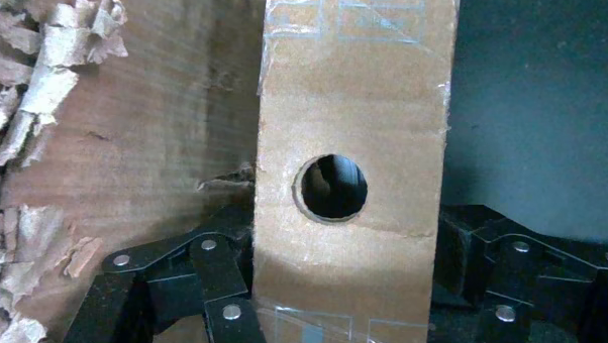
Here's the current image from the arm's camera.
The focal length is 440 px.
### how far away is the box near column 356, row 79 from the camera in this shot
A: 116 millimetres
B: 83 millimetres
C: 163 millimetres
A

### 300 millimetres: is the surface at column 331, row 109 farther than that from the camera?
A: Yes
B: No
B

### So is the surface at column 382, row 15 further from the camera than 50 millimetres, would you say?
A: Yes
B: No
A

